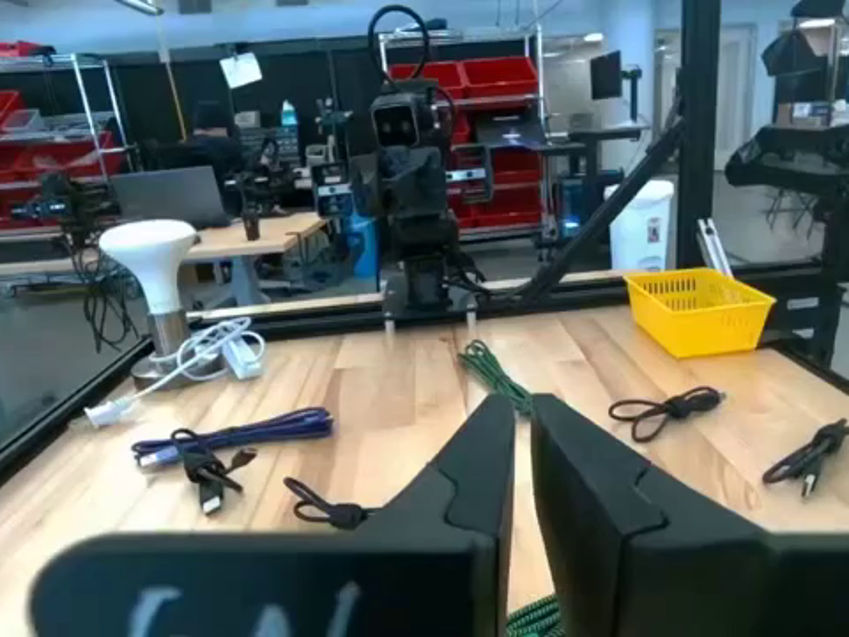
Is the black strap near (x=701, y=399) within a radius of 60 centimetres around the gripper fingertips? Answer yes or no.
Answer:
yes
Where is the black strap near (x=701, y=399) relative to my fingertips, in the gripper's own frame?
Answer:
right: 18.6 centimetres, then down: 17.3 centimetres, then forward: 34.4 centimetres
